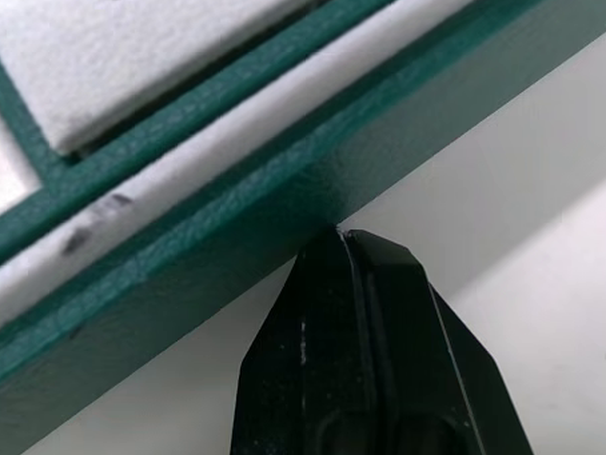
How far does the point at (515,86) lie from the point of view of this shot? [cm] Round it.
9 cm
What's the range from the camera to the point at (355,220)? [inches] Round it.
4 in
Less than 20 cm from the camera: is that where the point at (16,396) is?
Yes
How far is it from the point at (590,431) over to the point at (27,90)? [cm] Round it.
11 cm
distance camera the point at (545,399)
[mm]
98 mm
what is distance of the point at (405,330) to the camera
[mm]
66 mm
